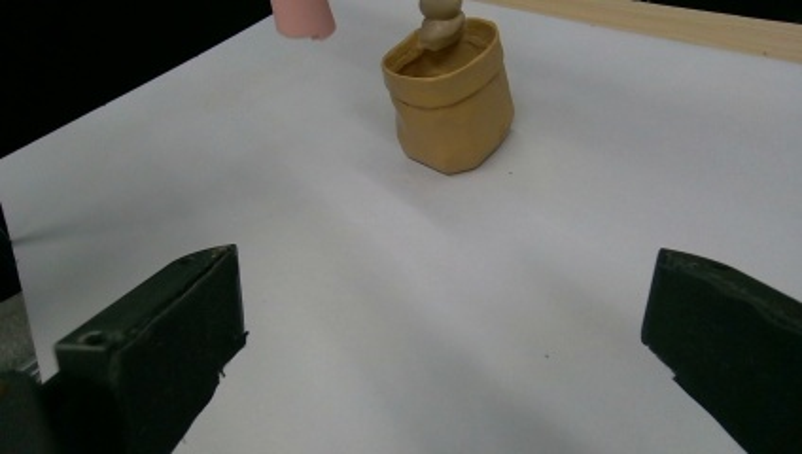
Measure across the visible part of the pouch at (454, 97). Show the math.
True size ≈ 7.5 cm
Edges: (395, 112), (507, 85)
Size in the image = √((507 - 395)² + (112 - 85)²) = 115 px
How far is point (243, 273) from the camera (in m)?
0.273
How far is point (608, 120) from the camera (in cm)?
28.8
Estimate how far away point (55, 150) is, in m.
0.441
